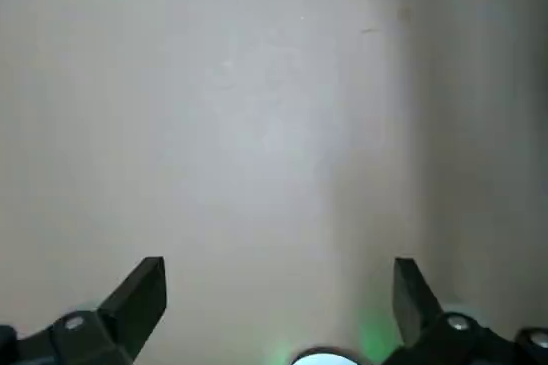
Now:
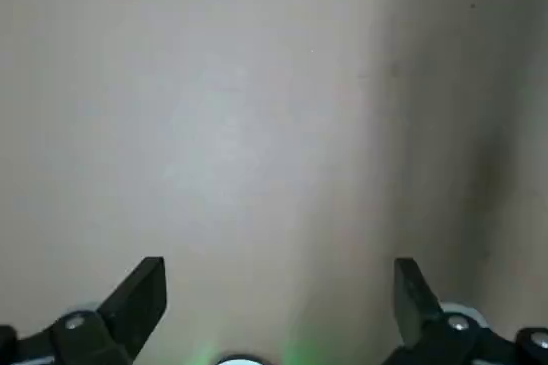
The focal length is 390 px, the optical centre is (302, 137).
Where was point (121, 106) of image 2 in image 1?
[120, 132]
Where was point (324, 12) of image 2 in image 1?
out of view
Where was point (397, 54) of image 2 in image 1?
out of view
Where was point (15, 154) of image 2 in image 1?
[40, 203]
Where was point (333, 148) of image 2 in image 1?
[354, 121]
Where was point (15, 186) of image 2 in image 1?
[52, 233]
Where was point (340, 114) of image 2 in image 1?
[352, 81]
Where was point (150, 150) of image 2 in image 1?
[162, 169]
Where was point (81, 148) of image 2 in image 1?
[97, 183]
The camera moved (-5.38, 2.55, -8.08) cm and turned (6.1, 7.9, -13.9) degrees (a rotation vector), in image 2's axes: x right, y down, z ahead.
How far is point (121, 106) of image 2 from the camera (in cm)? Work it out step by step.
Match in image 1: (120, 132)
Lens distortion: small
Corrected for the turn = (120, 132) rotated by (-6.1, -7.9, 13.9) degrees = (53, 121)
Disparity in x = 53 - 121 = -68 px
Pixels from centre = 53 - 302 = -249 px
Depth = (focal length · move right - pixels from centre · move ahead) / disparity = (390 · (-5.38) - (-249) · (-8.08)) / (-68) = (-2098.2 - 2011.92) / (-68) = -4110.12 / (-68) = 60.4 cm
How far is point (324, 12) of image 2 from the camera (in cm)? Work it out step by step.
Match in image 1: out of view, so can't triangulate
Estimated depth ≈ 55.6 cm
